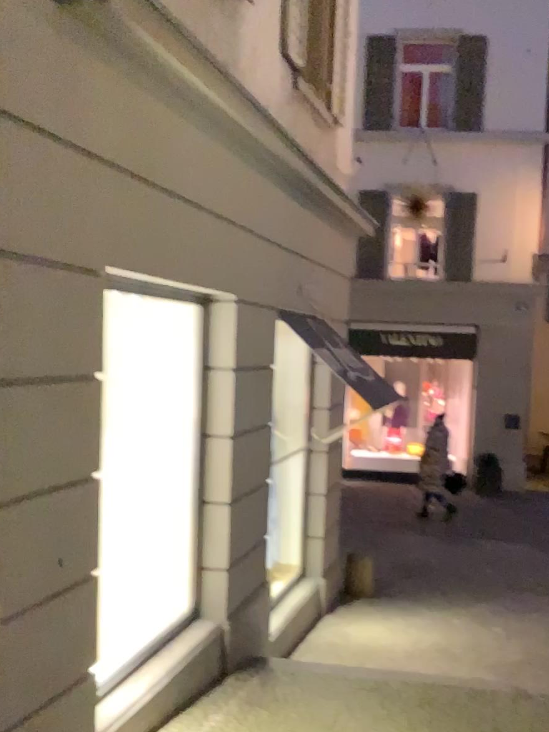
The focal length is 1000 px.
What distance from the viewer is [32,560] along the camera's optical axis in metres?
3.43

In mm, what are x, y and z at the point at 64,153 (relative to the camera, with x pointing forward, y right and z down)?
(3543, -725, -735)

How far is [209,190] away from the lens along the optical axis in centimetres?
503

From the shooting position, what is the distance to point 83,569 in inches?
150

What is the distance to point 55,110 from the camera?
3460 mm

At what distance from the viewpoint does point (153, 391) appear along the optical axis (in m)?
4.69

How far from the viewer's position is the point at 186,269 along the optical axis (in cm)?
478

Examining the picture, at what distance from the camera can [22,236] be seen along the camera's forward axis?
326 centimetres

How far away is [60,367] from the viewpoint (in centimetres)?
358

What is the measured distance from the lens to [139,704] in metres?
4.65
